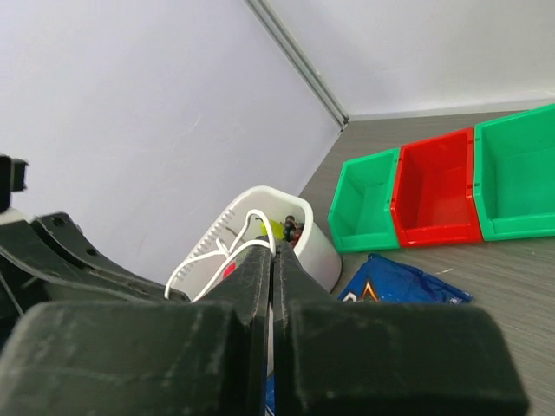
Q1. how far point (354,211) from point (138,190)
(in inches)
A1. about 17.7in

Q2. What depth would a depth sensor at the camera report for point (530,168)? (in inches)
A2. about 19.7in

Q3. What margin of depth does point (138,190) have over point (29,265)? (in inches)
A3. about 20.9in

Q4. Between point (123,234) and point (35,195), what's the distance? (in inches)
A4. about 6.8in

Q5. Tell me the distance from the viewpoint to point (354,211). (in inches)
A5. about 26.1in

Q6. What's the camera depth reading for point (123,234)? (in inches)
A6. about 28.1in

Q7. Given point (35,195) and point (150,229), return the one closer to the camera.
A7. point (35,195)

